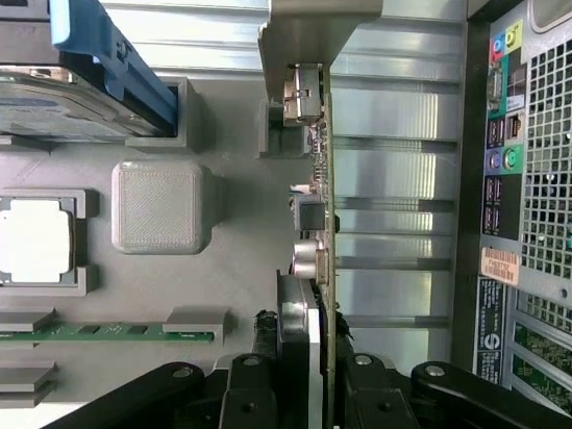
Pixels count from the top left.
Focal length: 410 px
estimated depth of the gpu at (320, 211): 131 mm.
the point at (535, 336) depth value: 223 mm.
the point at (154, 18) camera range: 259 mm.
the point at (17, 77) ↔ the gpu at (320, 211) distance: 97 mm.
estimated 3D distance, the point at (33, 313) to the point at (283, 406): 208 mm.
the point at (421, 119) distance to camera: 269 mm.
